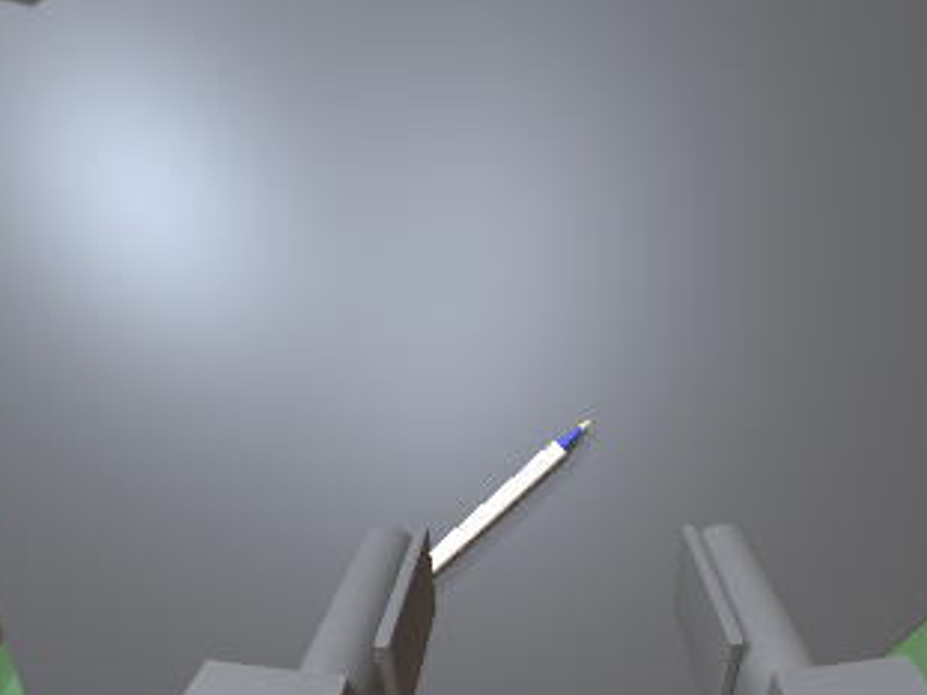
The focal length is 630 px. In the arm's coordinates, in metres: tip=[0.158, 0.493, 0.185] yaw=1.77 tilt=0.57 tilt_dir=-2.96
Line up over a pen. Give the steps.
Pen: pixel (502, 499)
Going straight down, the gripper lands at: (542, 573)
Error right in the image ≈ -0.019 m
Error up in the image ≈ 0.034 m
Image right, in the arm's axes = (cos(yaw), sin(yaw)) = (cos(1.77), sin(1.77)) = (-0.198, 0.980)
Image up, in the arm's axes = (-sin(yaw), cos(yaw)) = (-0.980, -0.198)
Move = error right × image right + error up × image up = -0.019 × (-0.198, 0.980) + 0.034 × (-0.980, -0.198) = (-0.030, -0.025) m
Goal = tip + move = (0.158, 0.493) + (-0.030, -0.025) = (0.128, 0.468) m
Length of the move = √((-0.030)² + (-0.025)²) = 0.039 m
Lined up before the move (within 0.02 m)? 0.039 ≥ 0.02, so no
